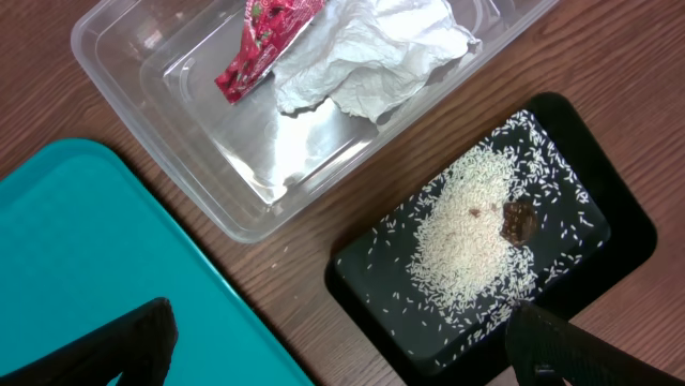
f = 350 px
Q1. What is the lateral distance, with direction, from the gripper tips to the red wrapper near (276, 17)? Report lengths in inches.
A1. left 2.1 in

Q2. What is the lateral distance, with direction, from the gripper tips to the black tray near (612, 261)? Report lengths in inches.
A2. right 10.7 in

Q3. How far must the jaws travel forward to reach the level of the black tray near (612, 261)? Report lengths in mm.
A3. roughly 215 mm

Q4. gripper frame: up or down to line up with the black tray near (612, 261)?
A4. down

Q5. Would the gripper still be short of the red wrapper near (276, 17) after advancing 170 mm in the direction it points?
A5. yes

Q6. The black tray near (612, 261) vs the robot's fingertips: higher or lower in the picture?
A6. higher

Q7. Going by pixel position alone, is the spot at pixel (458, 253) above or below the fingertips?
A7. above

